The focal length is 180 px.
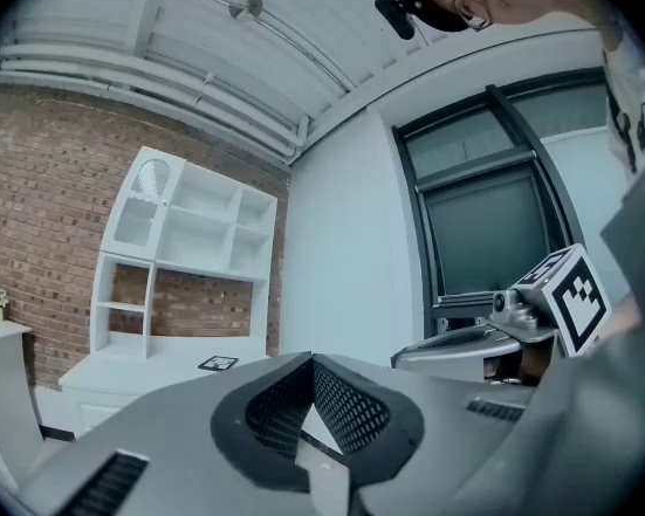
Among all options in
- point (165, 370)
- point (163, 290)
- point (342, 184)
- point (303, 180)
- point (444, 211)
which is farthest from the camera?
point (303, 180)

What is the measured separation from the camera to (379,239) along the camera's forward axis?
1.04 m

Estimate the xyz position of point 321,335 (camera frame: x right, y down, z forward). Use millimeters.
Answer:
(-6, 546, 1185)

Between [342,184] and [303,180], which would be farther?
[303,180]

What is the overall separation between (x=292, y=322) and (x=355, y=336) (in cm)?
62.1

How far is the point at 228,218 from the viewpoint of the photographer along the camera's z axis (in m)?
1.14

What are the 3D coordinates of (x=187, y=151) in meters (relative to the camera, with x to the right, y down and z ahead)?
(-1.129, -0.917, 1.147)

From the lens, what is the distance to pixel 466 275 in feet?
3.07

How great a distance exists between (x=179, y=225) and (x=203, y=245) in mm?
212

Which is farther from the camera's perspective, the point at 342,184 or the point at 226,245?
the point at 342,184

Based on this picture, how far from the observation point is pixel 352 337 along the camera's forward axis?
1017 mm

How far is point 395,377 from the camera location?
66 mm

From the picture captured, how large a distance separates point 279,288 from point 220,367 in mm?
950

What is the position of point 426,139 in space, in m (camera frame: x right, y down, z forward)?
(0.918, -1.039, 1.275)

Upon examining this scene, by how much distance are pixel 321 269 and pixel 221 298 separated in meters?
0.80

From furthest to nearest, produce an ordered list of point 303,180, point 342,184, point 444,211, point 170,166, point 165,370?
1. point 303,180
2. point 342,184
3. point 444,211
4. point 170,166
5. point 165,370

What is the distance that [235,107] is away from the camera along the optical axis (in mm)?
1085

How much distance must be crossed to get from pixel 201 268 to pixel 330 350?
3.142 ft

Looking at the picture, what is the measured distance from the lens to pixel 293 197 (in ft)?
6.01

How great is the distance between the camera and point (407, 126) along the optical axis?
135.1 cm

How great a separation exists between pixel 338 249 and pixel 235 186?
87.7 centimetres

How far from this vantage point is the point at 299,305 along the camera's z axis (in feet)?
4.61

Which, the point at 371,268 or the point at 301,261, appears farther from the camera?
the point at 301,261
